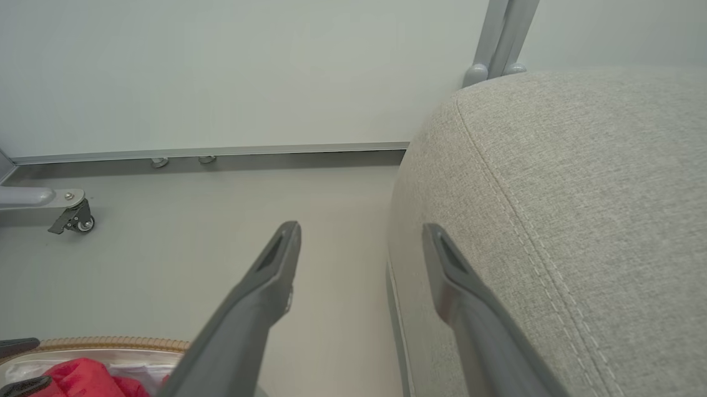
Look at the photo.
Q: Estimate the true distance between the caster @ (75,218) and the spot at pixel (633,378). Answer in metres.
A: approx. 0.748 m
Q: Next: the spot at pixel (233,260) or the spot at pixel (686,310), which is closer to the camera?
A: the spot at pixel (686,310)
Q: Camera-to-pale wall panel @ (199,63) range in metres?
A: approx. 0.496 m
Q: Which of the caster @ (75,218) and the spot at pixel (129,389) is at the front, depth-wise?
A: the spot at pixel (129,389)
Q: Which sits further from the lens, the spot at pixel (340,359) or the spot at pixel (633,378)?
A: the spot at pixel (340,359)
Q: How far does the spot at pixel (147,58) lie from the point of view of this shot in metres?
A: approx. 0.485 m
Q: Let me know whether the spot at pixel (352,273) is farther from the camera than 0.2 m. Write 1 for yes and 0 for no.
A: 1
